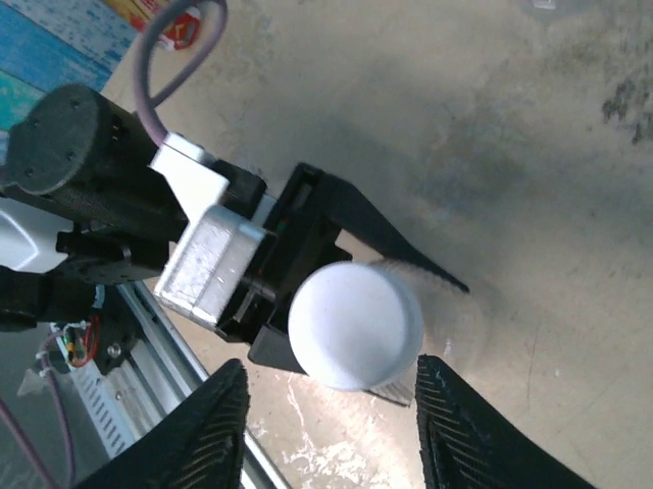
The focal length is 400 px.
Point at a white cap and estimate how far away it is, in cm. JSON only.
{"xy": [354, 320], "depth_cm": 11.9}
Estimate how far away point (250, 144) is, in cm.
43.4
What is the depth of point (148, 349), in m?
0.438
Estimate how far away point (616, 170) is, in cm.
27.4
